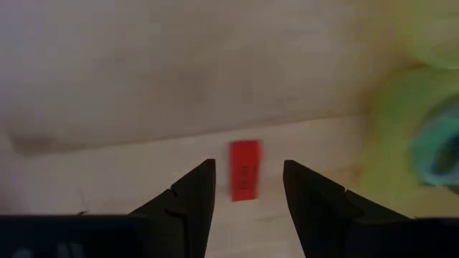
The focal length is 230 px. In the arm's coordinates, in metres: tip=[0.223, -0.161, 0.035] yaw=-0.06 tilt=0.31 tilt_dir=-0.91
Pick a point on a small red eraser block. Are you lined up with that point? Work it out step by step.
Small red eraser block: at (244, 150)
Where the gripper would land: (232, 124)
Offset right in the picture ≈ 0.007 m
Offset up in the picture ≈ -0.020 m
Picture right, in the arm's axes = (cos(yaw), sin(yaw)) = (cos(-0.06), sin(-0.06)) = (0.998, -0.060)
Picture up, in the arm's axes = (-sin(yaw), cos(yaw)) = (0.060, 0.998)
Move = offset right × picture right + offset up × picture up = 0.007 × (0.998, -0.060) + (-0.020) × (0.060, 0.998) = (0.006, -0.020) m
Target = tip + move = (0.223, -0.161) + (0.006, -0.020) = (0.229, -0.181) m
Length of the move = √(0.006² + (-0.020)²) = 0.021 m
Lined up (within 0.02 m)? 0.021 ≥ 0.02, so no
